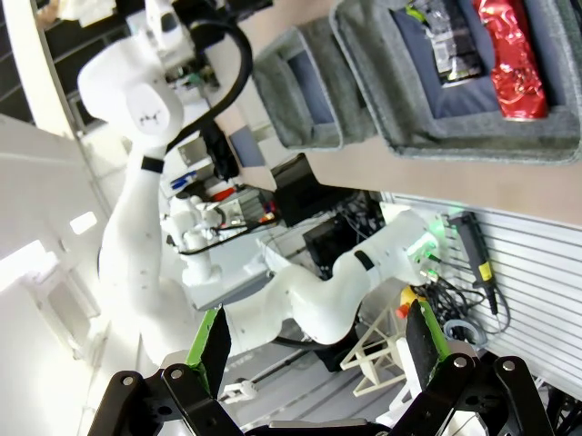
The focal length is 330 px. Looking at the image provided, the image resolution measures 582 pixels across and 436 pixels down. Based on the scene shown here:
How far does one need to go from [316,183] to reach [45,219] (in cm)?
286.6

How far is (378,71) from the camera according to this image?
0.405 m

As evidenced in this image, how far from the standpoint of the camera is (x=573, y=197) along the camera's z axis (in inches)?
10.63

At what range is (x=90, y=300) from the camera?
2961 mm

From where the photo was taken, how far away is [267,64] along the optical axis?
2.287ft

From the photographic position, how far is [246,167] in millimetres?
2123

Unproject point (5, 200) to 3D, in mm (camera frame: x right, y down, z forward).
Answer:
(-2484, -224, 2142)

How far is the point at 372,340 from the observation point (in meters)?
2.912

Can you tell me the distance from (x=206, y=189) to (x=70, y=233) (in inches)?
90.25

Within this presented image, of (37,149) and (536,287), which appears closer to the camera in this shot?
(536,287)

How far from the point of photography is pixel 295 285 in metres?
0.753

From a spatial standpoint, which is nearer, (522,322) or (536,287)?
(536,287)

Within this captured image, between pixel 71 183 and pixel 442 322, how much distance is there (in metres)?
5.089

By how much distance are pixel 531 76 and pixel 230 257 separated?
8.895 feet

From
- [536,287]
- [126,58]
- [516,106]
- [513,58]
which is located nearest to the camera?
[513,58]

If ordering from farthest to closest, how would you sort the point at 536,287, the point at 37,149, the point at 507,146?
the point at 37,149 > the point at 536,287 > the point at 507,146

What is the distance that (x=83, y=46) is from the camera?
5.255m

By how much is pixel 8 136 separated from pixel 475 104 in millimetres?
4101

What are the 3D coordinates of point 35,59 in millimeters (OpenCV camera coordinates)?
(-5065, -3328, 4638)

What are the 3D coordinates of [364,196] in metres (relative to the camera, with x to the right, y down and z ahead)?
(0.570, -0.223, 2.499)

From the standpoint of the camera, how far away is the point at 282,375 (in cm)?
363.0

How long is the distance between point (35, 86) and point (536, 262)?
23.561 ft

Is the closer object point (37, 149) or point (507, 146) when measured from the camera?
point (507, 146)
